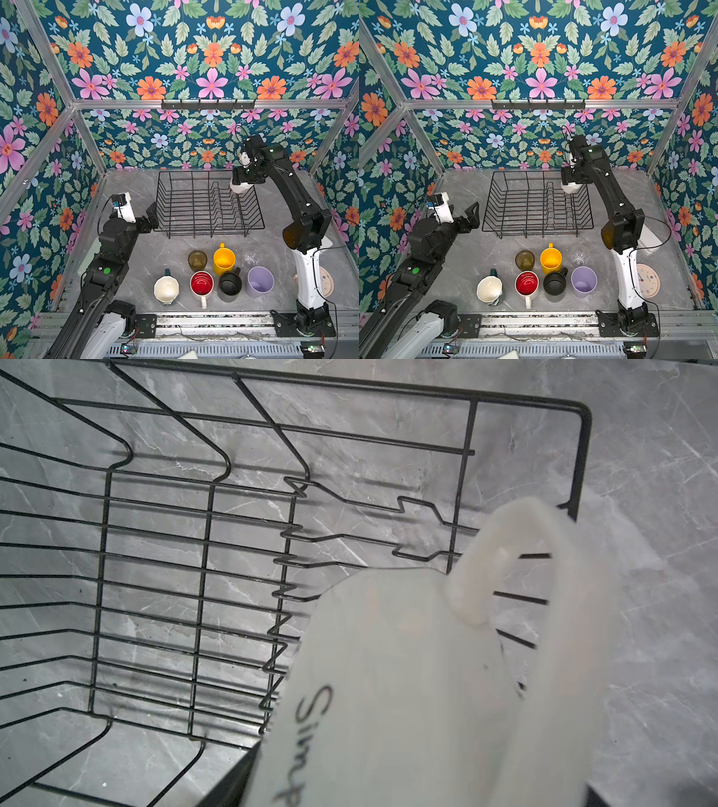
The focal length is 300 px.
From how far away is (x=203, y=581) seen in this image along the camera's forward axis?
0.324 metres

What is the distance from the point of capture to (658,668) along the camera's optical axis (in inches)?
9.21

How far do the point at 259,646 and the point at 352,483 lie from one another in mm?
177

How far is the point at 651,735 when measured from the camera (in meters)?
0.237

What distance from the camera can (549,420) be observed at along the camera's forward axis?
0.246m

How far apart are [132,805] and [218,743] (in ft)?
0.403

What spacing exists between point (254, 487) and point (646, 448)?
35.8 centimetres

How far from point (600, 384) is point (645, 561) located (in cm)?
15.3

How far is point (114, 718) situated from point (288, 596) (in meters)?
0.231

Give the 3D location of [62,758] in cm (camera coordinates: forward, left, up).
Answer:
(37.3, 31.7, -17.8)

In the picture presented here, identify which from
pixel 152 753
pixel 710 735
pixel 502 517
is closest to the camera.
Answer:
pixel 502 517

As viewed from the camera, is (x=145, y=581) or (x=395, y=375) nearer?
(x=395, y=375)

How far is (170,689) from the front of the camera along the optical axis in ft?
1.114

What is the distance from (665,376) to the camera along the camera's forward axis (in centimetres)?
22.4

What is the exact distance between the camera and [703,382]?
21.7cm

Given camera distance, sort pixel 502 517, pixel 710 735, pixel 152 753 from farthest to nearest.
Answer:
pixel 152 753
pixel 710 735
pixel 502 517

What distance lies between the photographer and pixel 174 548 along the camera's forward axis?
330 mm

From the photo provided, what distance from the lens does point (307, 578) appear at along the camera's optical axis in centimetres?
29.9

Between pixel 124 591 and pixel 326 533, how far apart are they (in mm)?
223

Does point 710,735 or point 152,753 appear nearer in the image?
point 710,735

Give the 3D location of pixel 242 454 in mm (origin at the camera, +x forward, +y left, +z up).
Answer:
(310, 110, 118)

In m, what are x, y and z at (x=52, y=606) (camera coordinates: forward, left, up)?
(0.366, 0.320, -0.024)

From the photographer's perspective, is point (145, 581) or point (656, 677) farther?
point (145, 581)
